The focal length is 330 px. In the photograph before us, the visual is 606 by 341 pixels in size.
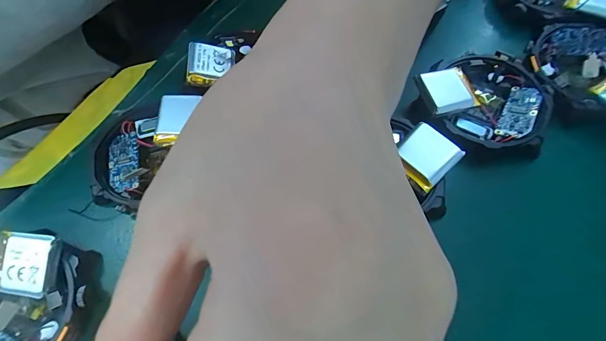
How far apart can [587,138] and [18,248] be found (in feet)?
0.742

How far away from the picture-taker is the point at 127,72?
6.71 inches

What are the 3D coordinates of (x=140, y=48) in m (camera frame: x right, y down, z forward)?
(-0.116, -0.087, 0.237)

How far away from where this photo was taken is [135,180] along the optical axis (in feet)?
0.450

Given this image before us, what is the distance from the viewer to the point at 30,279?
11.6 cm

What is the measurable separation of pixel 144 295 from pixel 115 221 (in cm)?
8.0

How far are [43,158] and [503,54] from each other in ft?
0.694

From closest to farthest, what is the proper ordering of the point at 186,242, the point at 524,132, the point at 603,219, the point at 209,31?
1. the point at 186,242
2. the point at 524,132
3. the point at 209,31
4. the point at 603,219

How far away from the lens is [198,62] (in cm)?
15.3

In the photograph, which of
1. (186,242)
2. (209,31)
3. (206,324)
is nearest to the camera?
(206,324)

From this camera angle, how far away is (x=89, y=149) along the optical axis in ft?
0.500

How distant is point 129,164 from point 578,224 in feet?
0.959

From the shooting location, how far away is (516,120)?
0.459 ft

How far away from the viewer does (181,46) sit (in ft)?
0.583

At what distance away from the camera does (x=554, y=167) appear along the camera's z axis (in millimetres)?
202

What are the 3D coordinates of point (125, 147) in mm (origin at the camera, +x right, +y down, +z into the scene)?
(-77, -10, 144)

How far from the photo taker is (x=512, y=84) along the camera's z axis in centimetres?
15.1

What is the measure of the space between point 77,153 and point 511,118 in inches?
7.61

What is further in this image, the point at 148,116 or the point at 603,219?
the point at 603,219

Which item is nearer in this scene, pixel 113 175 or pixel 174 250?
pixel 174 250

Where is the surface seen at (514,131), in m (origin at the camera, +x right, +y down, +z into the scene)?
(0.088, -0.016, 0.139)

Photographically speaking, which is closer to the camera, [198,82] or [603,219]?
[198,82]

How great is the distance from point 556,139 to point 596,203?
66 mm
